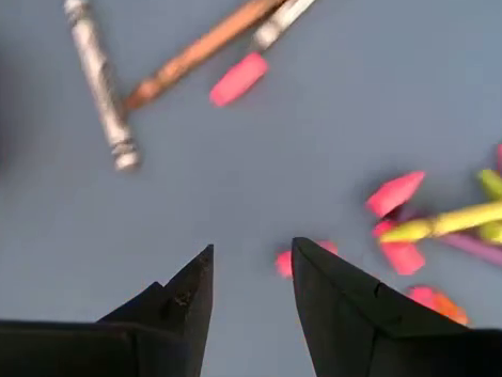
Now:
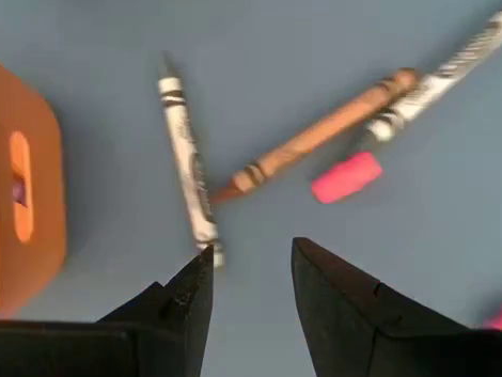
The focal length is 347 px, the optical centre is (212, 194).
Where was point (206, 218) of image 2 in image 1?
[119, 124]
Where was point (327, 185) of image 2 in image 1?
[222, 88]
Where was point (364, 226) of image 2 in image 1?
[258, 124]
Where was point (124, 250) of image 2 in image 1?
[49, 159]
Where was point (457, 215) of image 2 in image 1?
[336, 109]
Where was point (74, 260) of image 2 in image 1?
[4, 171]
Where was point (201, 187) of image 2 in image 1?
[112, 96]
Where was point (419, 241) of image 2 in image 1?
[305, 134]
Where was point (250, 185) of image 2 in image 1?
[157, 89]
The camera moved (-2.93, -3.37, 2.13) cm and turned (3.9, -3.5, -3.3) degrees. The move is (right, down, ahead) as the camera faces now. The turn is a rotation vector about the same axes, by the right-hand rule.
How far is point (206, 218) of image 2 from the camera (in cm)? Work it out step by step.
Match in image 1: (119, 124)
Lens distortion: small
Without the rotation = (119, 124) rotated by (-3.9, 3.5, 3.3) degrees = (146, 145)
Disparity in y = 145 − 218 = -73 px
Pixels from centre = 145 − 194 = -49 px
Depth = (focal length × move down − pixels from centre × move ahead) ÷ disparity = (347 × (-3.37) − (-49) × 2.13) ÷ (-73) = (-1169.39 − (-104.37)) ÷ (-73) = -1065.02 ÷ (-73) = 14.6 cm
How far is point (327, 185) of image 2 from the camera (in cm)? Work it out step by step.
Match in image 1: (222, 88)
Lens distortion: small
Without the rotation = (222, 88) rotated by (-3.9, 3.5, 3.3) degrees = (248, 114)
Disparity in x = 248 − 327 = -79 px
Pixels from centre = 248 − 212 = 36 px
Depth = (focal length × move right − pixels from centre × move ahead) ÷ disparity = (347 × (-2.93) − 36 × 2.13) ÷ (-79) = (-1016.71 − 76.68) ÷ (-79) = -1093.39 ÷ (-79) = 13.8 cm
